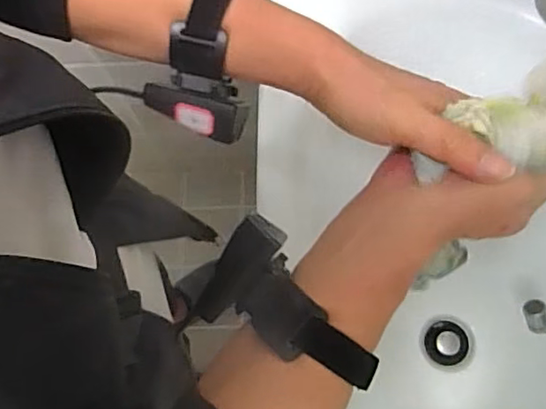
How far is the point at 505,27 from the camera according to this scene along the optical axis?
0.749 metres

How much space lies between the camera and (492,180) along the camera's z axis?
1.057 feet

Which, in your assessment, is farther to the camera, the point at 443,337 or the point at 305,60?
the point at 443,337

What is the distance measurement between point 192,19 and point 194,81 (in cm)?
4.8

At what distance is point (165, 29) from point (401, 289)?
21.4 cm

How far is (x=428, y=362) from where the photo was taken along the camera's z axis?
78.3 cm

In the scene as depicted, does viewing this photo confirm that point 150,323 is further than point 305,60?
Yes

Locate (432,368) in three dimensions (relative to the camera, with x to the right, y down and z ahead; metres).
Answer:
(0.213, 0.219, 0.776)

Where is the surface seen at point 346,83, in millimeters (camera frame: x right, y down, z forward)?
(43, -72, 339)

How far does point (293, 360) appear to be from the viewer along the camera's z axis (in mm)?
325

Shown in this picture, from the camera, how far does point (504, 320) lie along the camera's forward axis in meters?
0.763

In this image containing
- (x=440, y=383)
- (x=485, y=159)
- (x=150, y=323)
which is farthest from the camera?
(x=440, y=383)

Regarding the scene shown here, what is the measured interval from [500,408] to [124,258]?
0.515 metres

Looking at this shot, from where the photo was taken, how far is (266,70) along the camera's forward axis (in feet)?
1.173

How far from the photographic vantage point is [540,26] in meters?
0.741

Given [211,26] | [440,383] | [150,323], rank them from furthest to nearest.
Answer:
[440,383]
[150,323]
[211,26]

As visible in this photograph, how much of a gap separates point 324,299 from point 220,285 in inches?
2.66

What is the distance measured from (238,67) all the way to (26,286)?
185 mm

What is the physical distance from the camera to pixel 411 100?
323 millimetres

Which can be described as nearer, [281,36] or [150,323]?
[281,36]

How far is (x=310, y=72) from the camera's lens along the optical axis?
350mm

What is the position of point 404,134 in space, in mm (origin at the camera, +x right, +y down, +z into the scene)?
(75, -40, 327)
